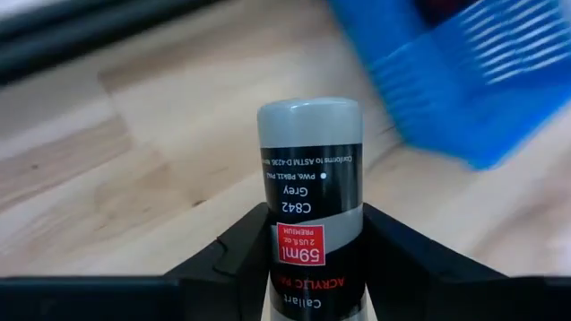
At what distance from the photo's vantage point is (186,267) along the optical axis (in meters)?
0.06

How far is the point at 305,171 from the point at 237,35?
0.13 m

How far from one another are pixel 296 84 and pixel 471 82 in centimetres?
13.9

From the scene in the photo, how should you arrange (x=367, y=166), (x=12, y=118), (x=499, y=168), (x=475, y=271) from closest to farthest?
(x=475, y=271), (x=12, y=118), (x=367, y=166), (x=499, y=168)

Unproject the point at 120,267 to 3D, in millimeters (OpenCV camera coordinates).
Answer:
(-89, 58, 155)

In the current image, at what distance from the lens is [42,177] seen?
0.481 feet

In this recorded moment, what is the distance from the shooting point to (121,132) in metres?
0.16

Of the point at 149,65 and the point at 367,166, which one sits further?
the point at 367,166

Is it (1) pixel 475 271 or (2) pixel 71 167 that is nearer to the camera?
(1) pixel 475 271

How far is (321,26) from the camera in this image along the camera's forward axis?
7.45 inches

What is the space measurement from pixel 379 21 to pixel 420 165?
0.11 m

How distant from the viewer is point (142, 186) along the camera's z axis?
159 millimetres

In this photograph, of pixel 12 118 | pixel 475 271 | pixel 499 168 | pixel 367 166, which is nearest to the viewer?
pixel 475 271

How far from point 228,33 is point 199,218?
0.360 ft

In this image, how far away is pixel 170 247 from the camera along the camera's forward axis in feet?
0.53

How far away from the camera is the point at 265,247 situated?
0.09 m

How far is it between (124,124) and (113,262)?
74 mm

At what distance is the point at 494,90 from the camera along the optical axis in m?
0.21

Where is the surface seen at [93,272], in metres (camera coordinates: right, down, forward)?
(-0.101, 0.059, 0.152)

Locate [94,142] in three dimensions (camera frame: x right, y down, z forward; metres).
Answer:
(-0.101, -0.010, 0.153)

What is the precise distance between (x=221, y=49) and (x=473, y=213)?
217 mm

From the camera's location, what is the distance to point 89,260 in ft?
0.50

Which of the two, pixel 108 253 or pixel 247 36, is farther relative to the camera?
pixel 247 36
